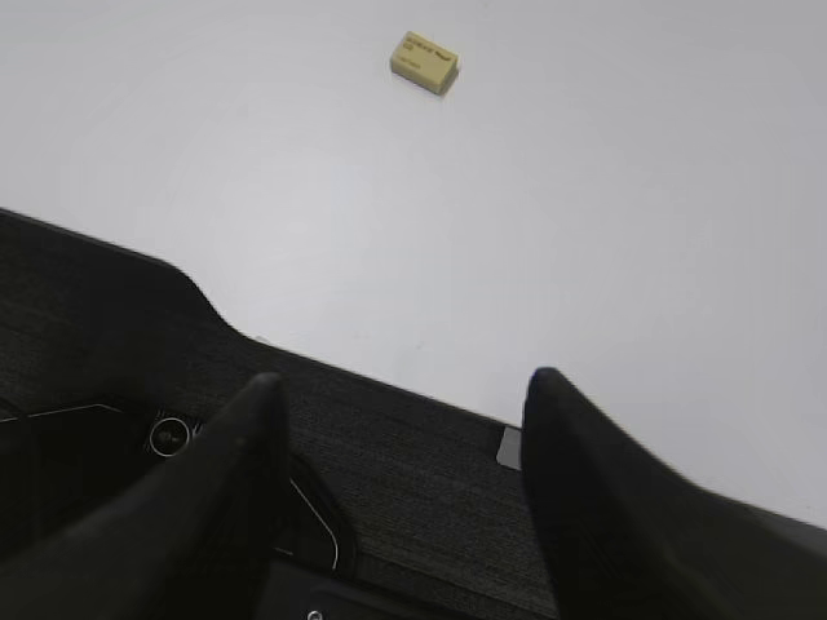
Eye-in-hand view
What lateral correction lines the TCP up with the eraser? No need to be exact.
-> right: 0.01 m
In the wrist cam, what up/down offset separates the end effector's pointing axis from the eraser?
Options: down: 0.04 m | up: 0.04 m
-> up: 0.04 m
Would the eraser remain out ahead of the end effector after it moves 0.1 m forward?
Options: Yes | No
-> Yes
